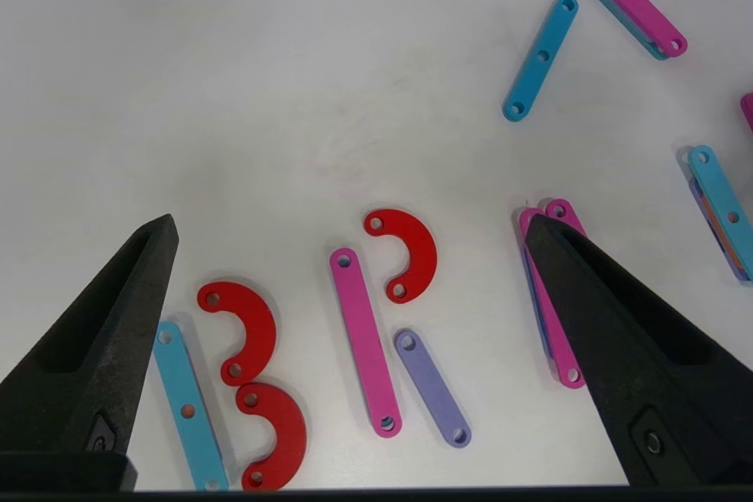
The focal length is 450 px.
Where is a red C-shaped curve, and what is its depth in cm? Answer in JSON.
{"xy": [230, 297], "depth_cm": 30.8}
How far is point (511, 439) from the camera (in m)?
0.313
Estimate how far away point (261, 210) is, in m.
0.325
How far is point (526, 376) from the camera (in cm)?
32.0
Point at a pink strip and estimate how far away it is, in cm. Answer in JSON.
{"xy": [360, 325], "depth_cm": 31.1}
